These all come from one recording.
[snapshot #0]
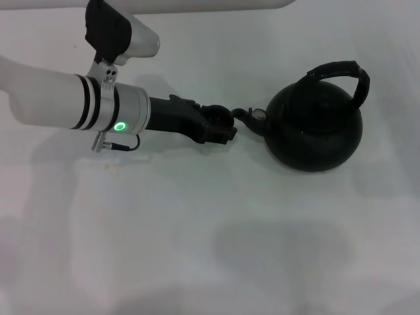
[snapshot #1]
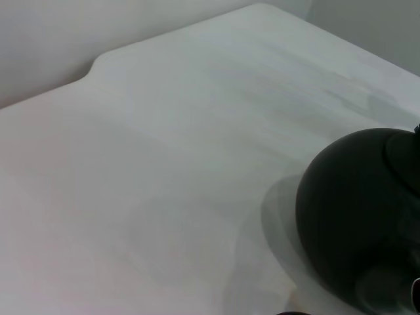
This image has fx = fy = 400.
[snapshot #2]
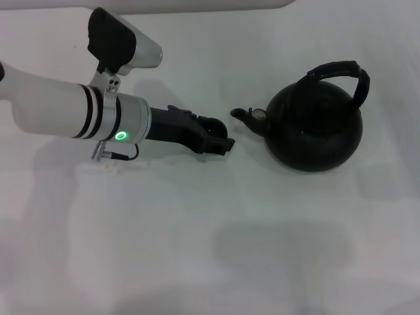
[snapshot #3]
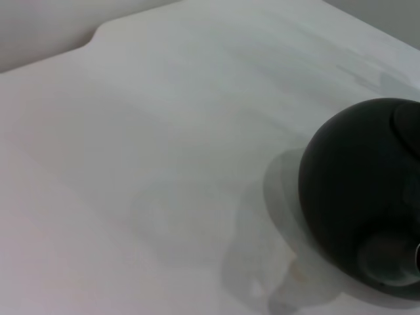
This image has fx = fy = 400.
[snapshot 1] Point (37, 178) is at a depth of 27.2cm.
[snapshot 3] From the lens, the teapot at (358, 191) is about 20.9cm away.
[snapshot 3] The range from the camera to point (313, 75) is 43.0cm.
